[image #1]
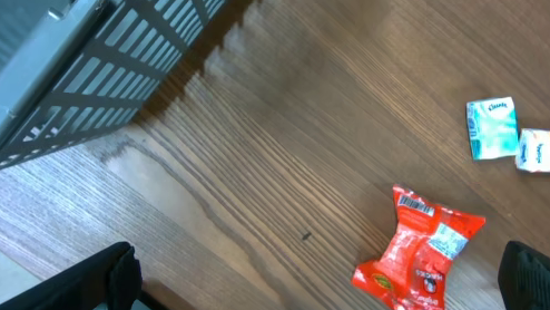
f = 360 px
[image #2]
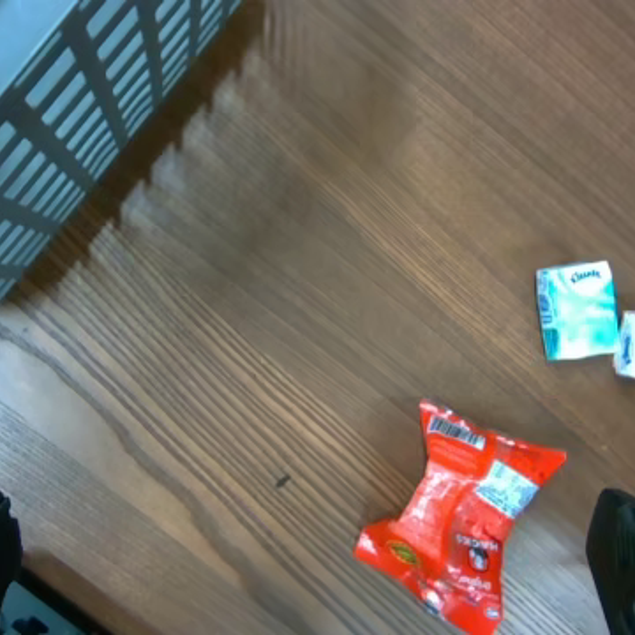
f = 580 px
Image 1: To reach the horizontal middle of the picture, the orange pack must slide left.
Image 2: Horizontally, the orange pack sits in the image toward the right.
